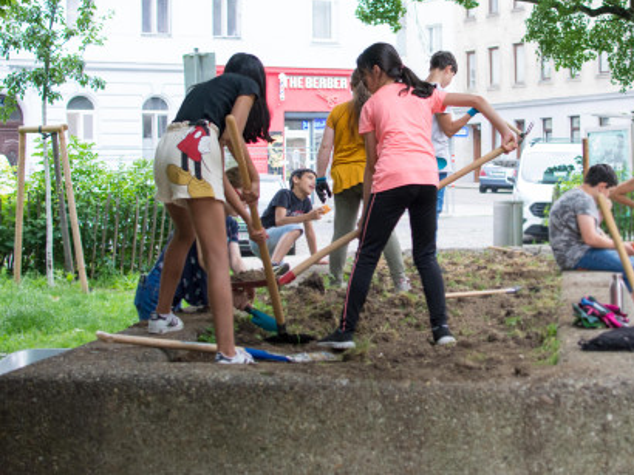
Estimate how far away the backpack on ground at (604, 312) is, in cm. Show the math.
Edge pixels: (574, 314), (626, 315)
Real span: about 27.4 cm
Apparent span = sqrt((626 - 574)^2 + (315 - 314)^2) = 52 px
Focal length: about 1020 px
Distance = focal length * real span / apparent span = 1020 * 27.4 / 52 = 537.5 cm
